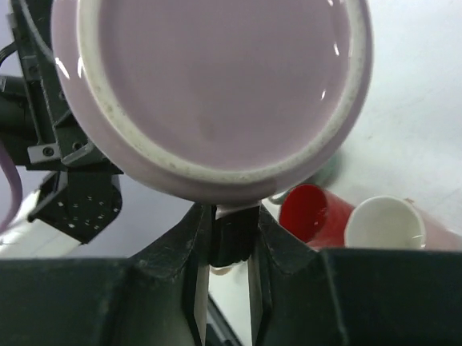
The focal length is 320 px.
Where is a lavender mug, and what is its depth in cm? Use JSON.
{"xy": [184, 69], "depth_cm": 9.1}
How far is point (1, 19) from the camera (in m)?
0.511
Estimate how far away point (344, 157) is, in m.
0.517
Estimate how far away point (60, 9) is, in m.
0.086
